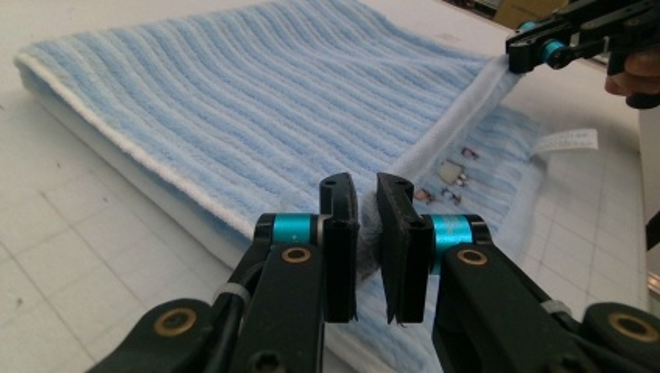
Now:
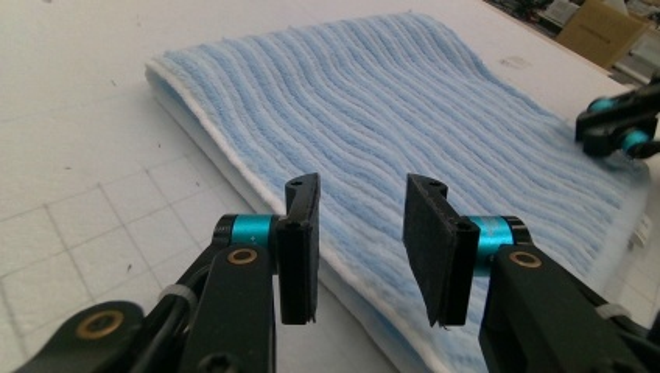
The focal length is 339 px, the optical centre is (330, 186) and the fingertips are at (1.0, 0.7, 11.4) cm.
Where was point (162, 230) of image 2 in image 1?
[62, 255]
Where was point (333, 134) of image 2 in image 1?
[250, 125]
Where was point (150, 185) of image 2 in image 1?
[47, 209]
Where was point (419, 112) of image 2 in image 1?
[339, 90]
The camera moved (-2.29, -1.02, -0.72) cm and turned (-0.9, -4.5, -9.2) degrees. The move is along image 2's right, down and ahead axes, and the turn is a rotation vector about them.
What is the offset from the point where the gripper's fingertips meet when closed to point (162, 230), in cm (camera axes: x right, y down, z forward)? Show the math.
Same point in image 1: (62, 255)
Lens distortion: small
Corrected for the turn = (62, 255) rotated by (0.9, 4.5, 9.2) degrees = (97, 207)
Parallax in x = 97 - 162 = -65 px
Pixels from centre = 97 - 330 = -233 px
Depth = (focal length * move right - pixels from centre * move ahead) / parallax = (339 * (-2.29) - (-233) * (-0.72)) / (-65) = (-776.31 - 167.76) / (-65) = -944.07 / (-65) = 14.5 cm
Right of the camera = (x - centre x) * depth / focal length = (162 - 330) * 14.5 / 339 = -7.2 cm
Down from the camera = (y - centre y) * depth / focal length = (230 - 186) * 14.5 / 339 = 1.9 cm
Offset = (right, down, depth) - fingertips = (-7.2, 1.9, 14.5) - (1.0, 0.7, 11.4) = (-8.2, 1.2, 3.1) cm
Between the fingers? no
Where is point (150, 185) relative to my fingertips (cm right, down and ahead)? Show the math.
Same point in image 1: (47, 209)
Lens distortion: small
Corrected for the turn = (47, 209) rotated by (0.9, 4.5, 9.2) degrees = (90, 162)
Parallax in x = 90 - 150 = -60 px
Pixels from centre = 90 - 330 = -240 px
Depth = (focal length * move right - pixels from centre * move ahead) / parallax = (339 * (-2.29) - (-240) * (-0.72)) / (-60) = (-776.31 - 172.8) / (-60) = -949.11 / (-60) = 15.8 cm
Right of the camera = (x - centre x) * depth / focal length = (150 - 330) * 15.8 / 339 = -8.4 cm
Down from the camera = (y - centre y) * depth / focal length = (185 - 186) * 15.8 / 339 = 0.0 cm
Offset = (right, down, depth) - fingertips = (-8.4, 0.0, 15.8) - (1.0, 0.7, 11.4) = (-9.4, -0.7, 4.4) cm
Between the fingers? no
